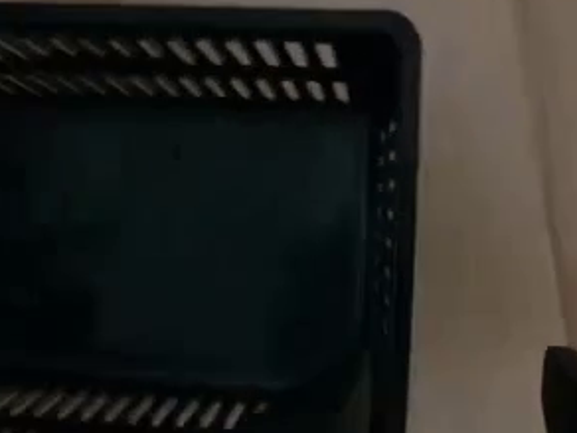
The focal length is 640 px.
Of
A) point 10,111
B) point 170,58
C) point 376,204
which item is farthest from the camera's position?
point 10,111

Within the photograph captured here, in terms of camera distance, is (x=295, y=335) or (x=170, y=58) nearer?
(x=170, y=58)

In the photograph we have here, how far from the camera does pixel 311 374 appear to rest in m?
0.191

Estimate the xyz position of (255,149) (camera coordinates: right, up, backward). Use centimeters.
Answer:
(-0.8, 1.9, -19.1)

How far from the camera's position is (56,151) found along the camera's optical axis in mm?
204

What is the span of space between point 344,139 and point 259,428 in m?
0.122

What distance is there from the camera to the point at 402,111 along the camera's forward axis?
0.135 metres

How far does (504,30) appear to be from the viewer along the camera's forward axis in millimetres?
178

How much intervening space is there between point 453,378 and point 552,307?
1.42 inches

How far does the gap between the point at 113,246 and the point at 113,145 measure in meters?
0.029

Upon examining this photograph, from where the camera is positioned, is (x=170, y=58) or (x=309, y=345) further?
(x=309, y=345)

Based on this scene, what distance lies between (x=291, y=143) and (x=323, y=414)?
122mm

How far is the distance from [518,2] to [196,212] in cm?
11.0

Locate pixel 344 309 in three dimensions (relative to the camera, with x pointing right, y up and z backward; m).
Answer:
(0.017, -0.027, -0.187)

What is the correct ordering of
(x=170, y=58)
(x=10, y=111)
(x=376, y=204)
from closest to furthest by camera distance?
(x=170, y=58) < (x=376, y=204) < (x=10, y=111)

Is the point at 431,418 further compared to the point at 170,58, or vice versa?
the point at 431,418

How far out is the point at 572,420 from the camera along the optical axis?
3.32 inches

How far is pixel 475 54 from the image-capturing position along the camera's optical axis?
0.180 m

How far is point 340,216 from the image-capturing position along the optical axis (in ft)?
0.612

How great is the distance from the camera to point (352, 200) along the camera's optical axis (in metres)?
0.186

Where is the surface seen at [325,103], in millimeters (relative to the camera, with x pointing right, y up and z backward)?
(11, 31, -182)

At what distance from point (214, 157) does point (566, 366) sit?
128mm

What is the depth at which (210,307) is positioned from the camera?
196mm
